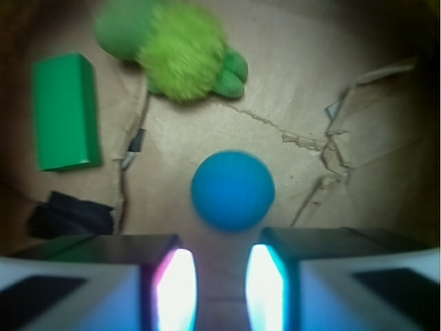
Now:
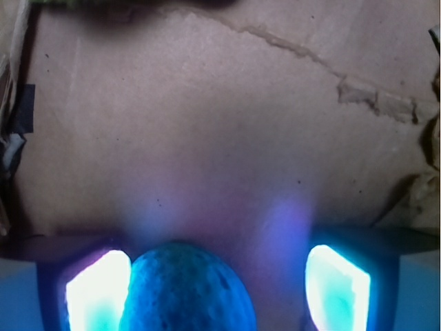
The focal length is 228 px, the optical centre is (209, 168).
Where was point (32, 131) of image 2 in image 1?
[140, 151]
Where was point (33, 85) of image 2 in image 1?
[144, 129]
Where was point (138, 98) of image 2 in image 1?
[195, 138]
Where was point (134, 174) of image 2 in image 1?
[190, 173]
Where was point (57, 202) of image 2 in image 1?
[147, 187]
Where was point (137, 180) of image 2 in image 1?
[191, 176]
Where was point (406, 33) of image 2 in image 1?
[312, 112]
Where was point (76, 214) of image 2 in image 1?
[157, 193]
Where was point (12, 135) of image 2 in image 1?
[129, 152]
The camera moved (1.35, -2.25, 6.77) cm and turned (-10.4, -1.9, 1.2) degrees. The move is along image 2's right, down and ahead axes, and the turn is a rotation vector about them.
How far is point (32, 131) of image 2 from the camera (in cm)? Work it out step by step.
Same point in image 1: (140, 151)
Lens distortion: too large to triangulate
Estimated depth ≈ 6.1 cm
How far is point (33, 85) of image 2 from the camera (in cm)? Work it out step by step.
Same point in image 1: (144, 129)
Lens distortion: too large to triangulate
Estimated depth ≈ 5.8 cm
